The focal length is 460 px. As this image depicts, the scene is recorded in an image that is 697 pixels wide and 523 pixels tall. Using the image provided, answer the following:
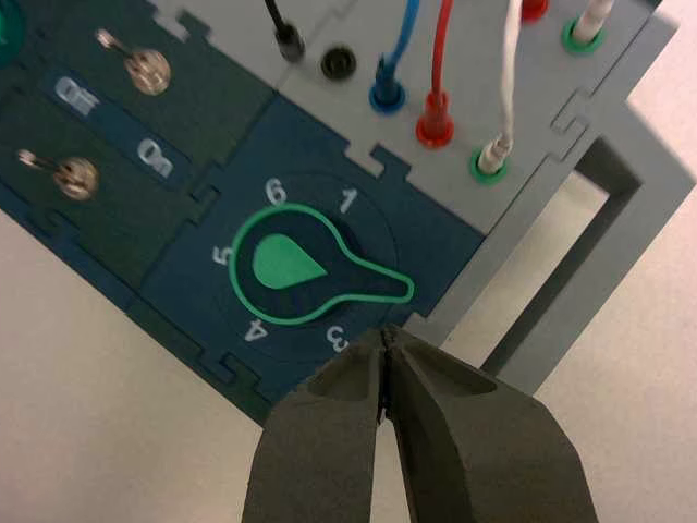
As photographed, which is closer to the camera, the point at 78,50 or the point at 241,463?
the point at 78,50

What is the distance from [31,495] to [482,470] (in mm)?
338

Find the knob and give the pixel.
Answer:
(286,265)

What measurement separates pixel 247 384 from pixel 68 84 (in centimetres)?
14.6

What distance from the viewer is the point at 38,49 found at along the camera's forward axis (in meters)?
0.196

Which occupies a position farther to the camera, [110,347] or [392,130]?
[110,347]

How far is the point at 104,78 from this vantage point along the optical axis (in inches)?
7.53

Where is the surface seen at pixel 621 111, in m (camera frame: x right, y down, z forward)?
(0.096, -0.053, 0.162)

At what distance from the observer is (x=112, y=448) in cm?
28.5

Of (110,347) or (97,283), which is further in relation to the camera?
(110,347)

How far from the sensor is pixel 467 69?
0.170 metres

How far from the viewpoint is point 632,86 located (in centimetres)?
16.1

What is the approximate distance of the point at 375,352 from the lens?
11.3 centimetres

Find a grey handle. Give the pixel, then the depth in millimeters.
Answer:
(610, 207), 176 millimeters

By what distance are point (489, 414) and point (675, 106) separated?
0.238 metres

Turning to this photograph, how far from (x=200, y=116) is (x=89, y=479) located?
0.798ft

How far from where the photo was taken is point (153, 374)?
0.922 ft

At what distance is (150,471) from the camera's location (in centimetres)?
28.1

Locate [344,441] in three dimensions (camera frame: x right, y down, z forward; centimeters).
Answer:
(-0.1, 2.9, 7.3)
